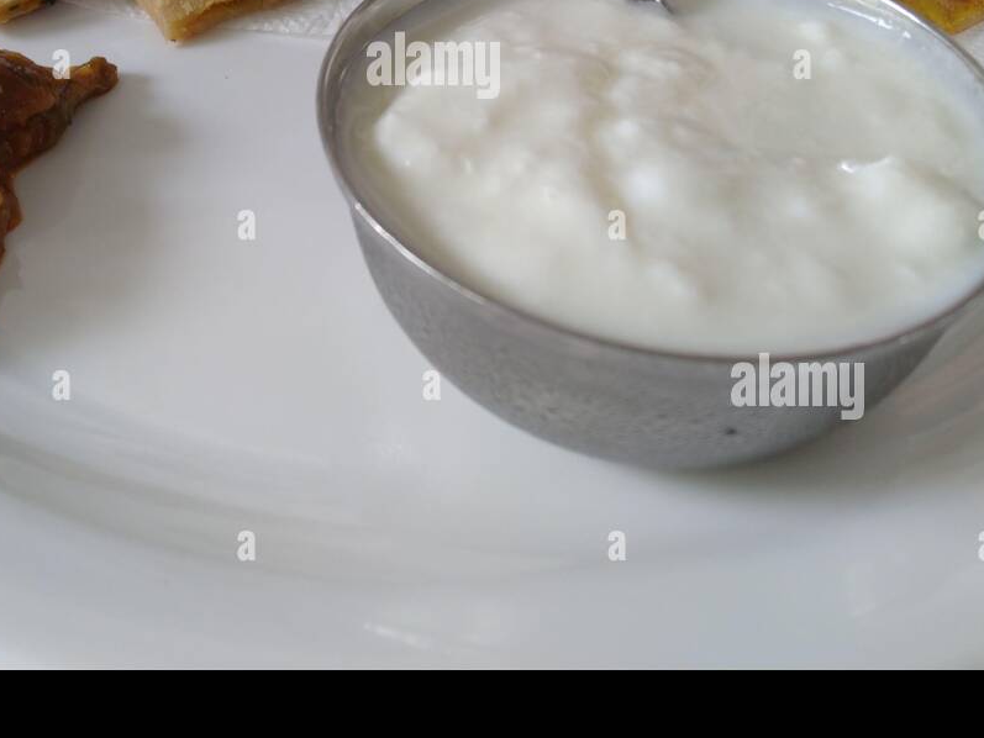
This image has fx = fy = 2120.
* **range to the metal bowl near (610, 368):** 28.2 cm.
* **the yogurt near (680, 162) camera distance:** 30.5 cm.
